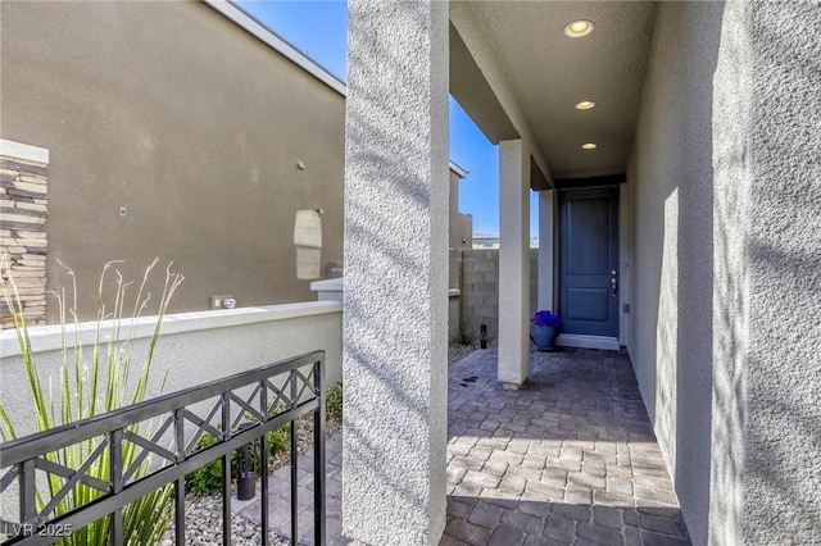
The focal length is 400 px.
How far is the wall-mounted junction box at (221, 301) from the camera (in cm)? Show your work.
Endpoints: (210, 302), (236, 301)
Physical size ~ 37.6 cm
Apparent size = sqrt((236 - 210)**2 + (302 - 301)**2) = 26 px
Distance = focal length * physical size / apparent size = 400 * 37.6 / 26 = 578.5 cm
